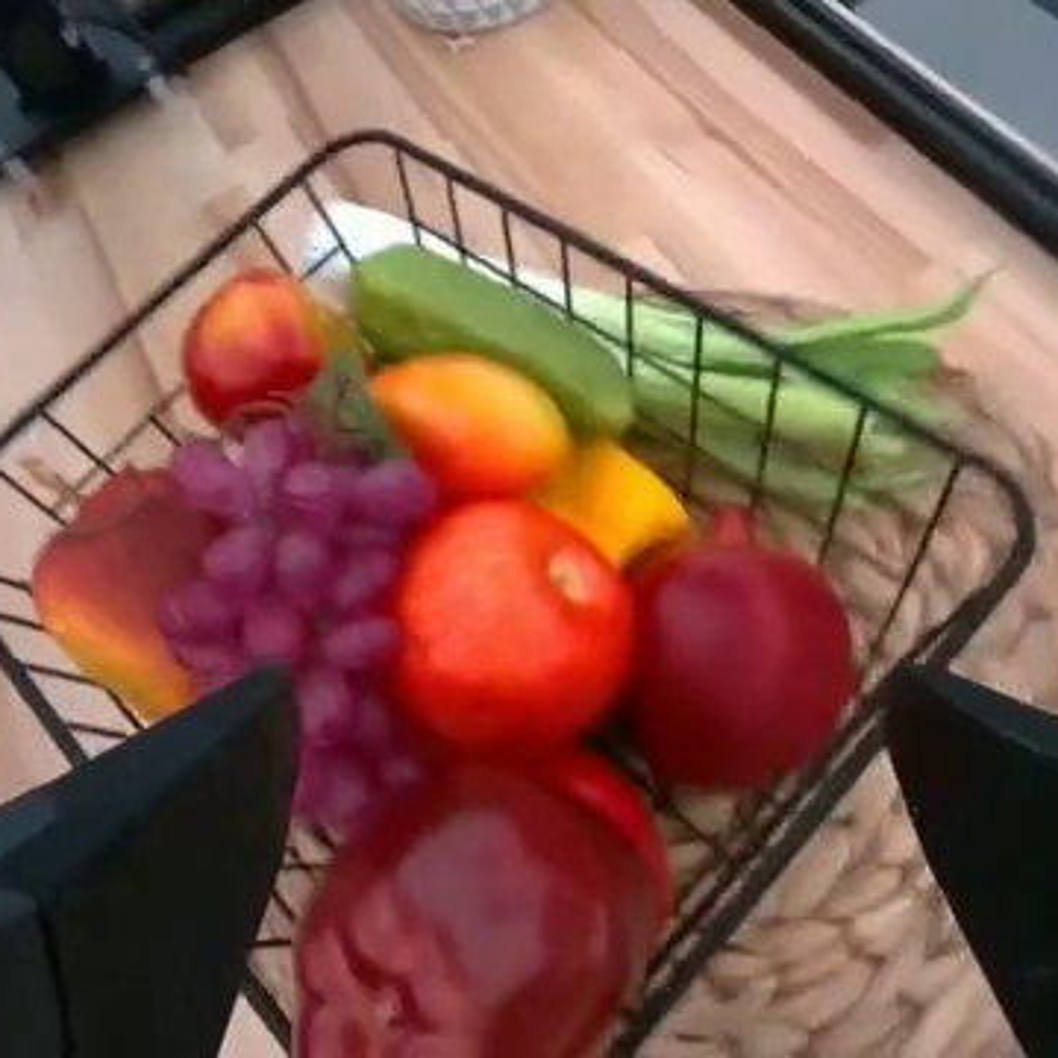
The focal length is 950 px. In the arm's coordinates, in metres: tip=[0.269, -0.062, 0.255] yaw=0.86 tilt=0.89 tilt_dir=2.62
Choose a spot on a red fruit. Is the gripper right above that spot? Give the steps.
Red fruit: at (745, 686)
Where the gripper would land: (719, 938)
Offset right in the picture ≈ 0.017 m
Offset up in the picture ≈ 0.058 m
Picture right, in the arm's axes = (cos(yaw), sin(yaw)) = (cos(0.86), sin(0.86)) = (0.652, 0.758)
Picture up, in the arm's axes = (-sin(yaw), cos(yaw)) = (-0.758, 0.652)
Move = offset right × picture right + offset up × picture up = 0.017 × (0.652, 0.758) + 0.058 × (-0.758, 0.652) = (-0.033, 0.051) m
Goal = tip + move = (0.269, -0.062) + (-0.033, 0.051) = (0.236, -0.011) m
Length of the move = √((-0.033)² + 0.051²) = 0.061 m
Lined up (within 0.02 m)? 0.061 ≥ 0.02, so no
